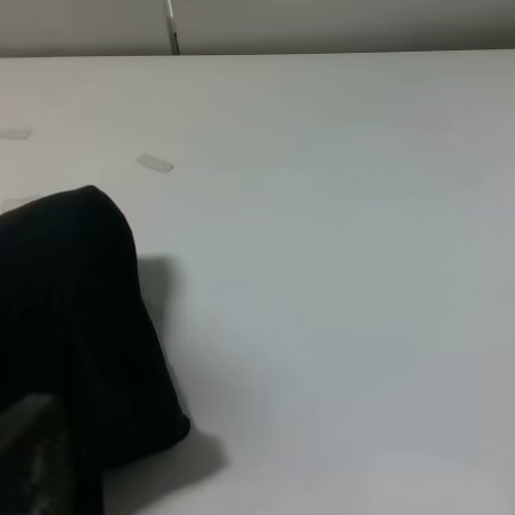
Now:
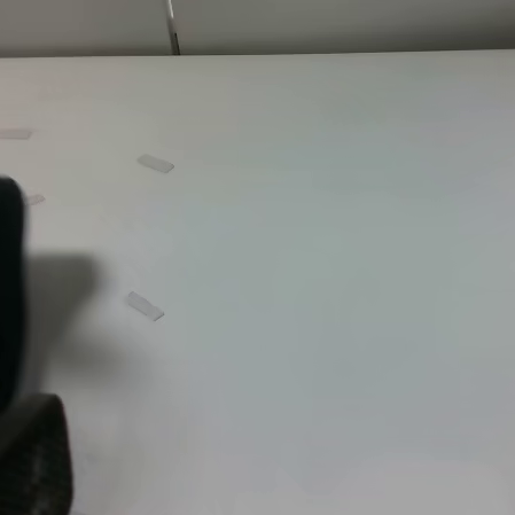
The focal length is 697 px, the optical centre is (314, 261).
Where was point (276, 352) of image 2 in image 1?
[276, 353]
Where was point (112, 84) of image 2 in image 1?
[112, 84]
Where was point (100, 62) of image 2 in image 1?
[99, 62]
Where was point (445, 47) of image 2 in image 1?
[445, 47]
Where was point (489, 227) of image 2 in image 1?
[489, 227]
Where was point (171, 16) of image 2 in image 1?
[170, 16]
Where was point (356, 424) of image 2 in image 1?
[356, 426]
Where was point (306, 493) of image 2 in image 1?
[307, 495]
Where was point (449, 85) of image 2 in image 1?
[448, 85]
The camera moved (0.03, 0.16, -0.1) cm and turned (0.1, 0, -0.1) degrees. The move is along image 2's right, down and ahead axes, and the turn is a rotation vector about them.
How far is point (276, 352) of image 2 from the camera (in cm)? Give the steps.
Match in image 1: (276, 353)
Lens distortion: small
Without the rotation = (276, 353) rotated by (-0.1, 0, 0.1) degrees = (276, 354)
Shift in y = 354 − 352 = 2 px, too small to triangulate
Estimated depth ≈ 44.8 cm
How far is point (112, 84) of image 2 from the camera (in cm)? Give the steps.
Match in image 1: (112, 84)
Lens distortion: small
Without the rotation = (112, 84) rotated by (-0.1, 0, 0.1) degrees = (112, 85)
Shift in y = 85 − 84 = 1 px, too small to triangulate
Estimated depth ≈ 65.1 cm
